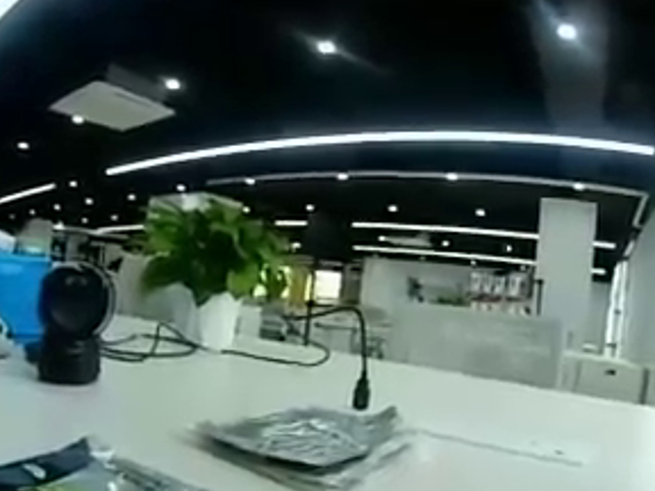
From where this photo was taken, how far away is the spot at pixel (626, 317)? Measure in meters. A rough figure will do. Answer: 4.81 meters
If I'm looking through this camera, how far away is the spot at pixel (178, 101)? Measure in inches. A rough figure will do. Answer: 164 inches
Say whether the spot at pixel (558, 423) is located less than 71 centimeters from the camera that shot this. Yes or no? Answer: yes
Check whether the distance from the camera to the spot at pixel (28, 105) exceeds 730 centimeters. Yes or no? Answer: no
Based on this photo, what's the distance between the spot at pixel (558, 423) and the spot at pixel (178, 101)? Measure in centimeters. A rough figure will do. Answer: 430 centimeters
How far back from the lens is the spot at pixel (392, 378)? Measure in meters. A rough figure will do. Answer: 0.82 meters
